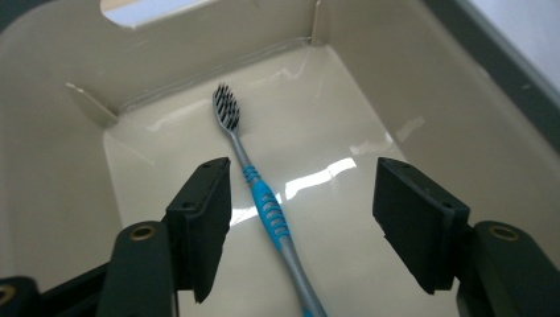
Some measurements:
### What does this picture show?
A blue and grey toothbrush lies in a pale plastic bin, with two black gripper fingers above it.

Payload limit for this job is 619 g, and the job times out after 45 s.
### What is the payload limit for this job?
619 g

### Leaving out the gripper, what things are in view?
A toothbrush and a plastic bin

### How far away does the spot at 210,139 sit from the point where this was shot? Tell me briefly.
Depth: 0.187 metres.

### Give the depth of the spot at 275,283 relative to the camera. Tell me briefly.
Estimated at 0.156 metres.

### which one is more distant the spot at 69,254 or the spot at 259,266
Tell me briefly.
I'd go with the spot at 259,266.

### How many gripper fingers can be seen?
Two

